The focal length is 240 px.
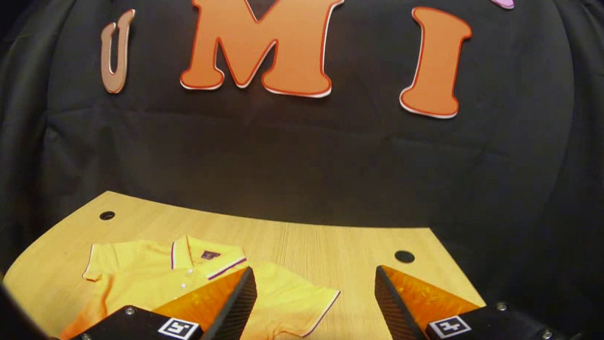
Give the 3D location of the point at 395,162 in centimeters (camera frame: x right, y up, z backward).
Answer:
(22.5, 2.1, -53.7)

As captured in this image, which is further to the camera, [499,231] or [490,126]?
[499,231]

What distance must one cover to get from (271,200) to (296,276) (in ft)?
0.81

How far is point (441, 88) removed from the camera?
0.44m

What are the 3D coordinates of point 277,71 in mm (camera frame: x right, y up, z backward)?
(-52, 235, -453)

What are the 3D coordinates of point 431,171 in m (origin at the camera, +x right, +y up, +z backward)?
(0.332, -0.004, -0.541)

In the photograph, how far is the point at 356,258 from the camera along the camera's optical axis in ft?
1.63

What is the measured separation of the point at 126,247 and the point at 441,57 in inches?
33.91

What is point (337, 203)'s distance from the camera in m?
0.60

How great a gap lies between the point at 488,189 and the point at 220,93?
2.603 feet

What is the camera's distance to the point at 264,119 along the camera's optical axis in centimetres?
50.8

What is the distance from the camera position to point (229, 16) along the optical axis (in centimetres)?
39.3

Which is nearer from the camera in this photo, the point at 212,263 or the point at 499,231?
the point at 212,263

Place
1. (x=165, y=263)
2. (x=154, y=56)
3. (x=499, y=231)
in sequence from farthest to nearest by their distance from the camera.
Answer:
(x=499, y=231) → (x=154, y=56) → (x=165, y=263)

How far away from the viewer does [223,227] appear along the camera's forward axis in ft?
1.87

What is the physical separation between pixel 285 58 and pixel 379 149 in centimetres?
31.3

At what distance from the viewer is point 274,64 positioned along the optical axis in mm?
446

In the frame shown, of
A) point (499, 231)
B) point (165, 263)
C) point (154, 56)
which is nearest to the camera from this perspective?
point (165, 263)

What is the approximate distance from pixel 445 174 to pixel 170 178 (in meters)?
0.76

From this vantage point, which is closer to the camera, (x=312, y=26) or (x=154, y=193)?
(x=312, y=26)

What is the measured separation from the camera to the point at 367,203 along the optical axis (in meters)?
0.60

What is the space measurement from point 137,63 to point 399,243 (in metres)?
0.89

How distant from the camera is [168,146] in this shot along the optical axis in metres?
0.55
